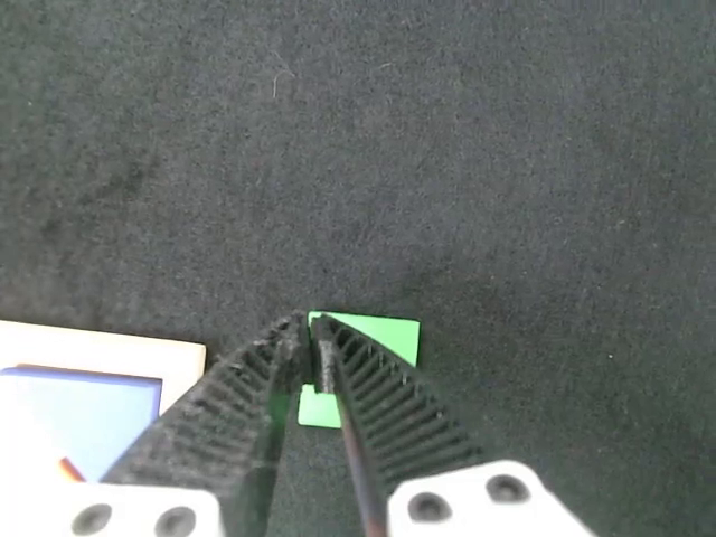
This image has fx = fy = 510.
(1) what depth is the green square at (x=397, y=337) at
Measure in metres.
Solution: ~0.168 metres
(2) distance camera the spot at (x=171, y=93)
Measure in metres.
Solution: ~0.165 metres
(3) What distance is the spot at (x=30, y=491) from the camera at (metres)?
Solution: ~0.155 metres
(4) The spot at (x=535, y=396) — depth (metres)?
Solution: ~0.174 metres
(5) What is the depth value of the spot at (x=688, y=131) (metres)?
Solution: ~0.181 metres
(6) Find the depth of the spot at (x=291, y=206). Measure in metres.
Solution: ~0.168 metres
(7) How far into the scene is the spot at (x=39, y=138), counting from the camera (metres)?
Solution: ~0.161 metres
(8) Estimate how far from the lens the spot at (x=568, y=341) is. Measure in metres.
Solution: ~0.176 metres
